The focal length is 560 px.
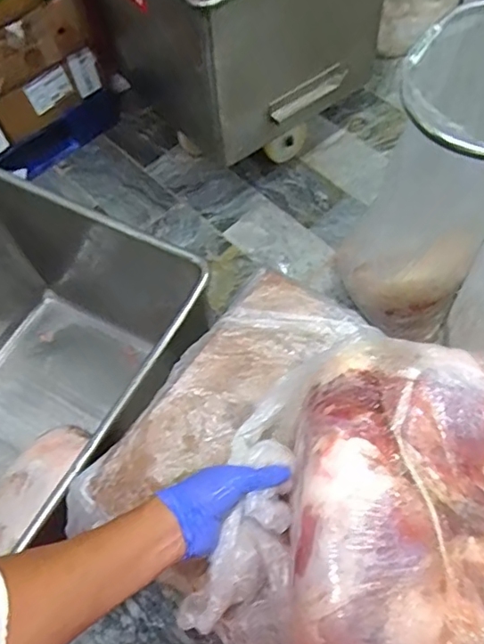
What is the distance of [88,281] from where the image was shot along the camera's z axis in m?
1.50

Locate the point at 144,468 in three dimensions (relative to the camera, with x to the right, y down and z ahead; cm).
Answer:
(-12.1, 18.5, 69.2)

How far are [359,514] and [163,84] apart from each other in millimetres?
1757

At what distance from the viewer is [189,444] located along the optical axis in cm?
70.2

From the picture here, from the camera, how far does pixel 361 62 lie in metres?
1.56

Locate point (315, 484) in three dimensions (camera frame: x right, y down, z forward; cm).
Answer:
(6.4, 14.2, 47.6)

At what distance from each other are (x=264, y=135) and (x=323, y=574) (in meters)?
1.36

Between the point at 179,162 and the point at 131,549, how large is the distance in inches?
61.11

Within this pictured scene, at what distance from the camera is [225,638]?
2.003ft

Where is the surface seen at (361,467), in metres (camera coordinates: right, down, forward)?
(0.105, 0.129, 0.480)

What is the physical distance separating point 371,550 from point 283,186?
146.9 centimetres

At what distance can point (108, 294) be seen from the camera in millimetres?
1530

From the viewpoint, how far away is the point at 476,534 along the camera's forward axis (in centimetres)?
45.1

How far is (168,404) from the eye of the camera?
2.390 feet

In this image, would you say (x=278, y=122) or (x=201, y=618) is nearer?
(x=201, y=618)

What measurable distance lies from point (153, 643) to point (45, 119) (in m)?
1.51

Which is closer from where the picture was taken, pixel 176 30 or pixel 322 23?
pixel 322 23

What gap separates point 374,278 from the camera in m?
1.32

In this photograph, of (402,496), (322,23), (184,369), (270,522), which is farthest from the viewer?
(322,23)

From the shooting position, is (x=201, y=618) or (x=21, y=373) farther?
(x=21, y=373)

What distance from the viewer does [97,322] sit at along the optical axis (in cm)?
151.5

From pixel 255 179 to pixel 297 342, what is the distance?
114.7 centimetres

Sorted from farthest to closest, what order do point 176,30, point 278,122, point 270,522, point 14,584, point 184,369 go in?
point 176,30
point 278,122
point 184,369
point 270,522
point 14,584
